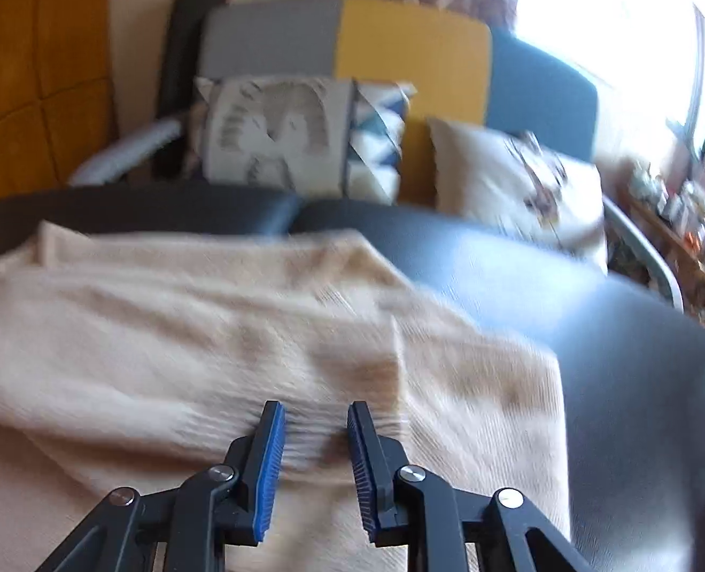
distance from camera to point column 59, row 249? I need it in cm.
approx. 17.3 cm

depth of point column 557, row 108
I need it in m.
approx. 0.666 m

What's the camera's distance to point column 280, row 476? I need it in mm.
approx. 101 mm

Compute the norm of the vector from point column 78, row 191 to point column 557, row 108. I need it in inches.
approx. 41.6 in

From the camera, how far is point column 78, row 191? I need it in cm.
approx. 33.5 cm

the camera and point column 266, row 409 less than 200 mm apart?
yes

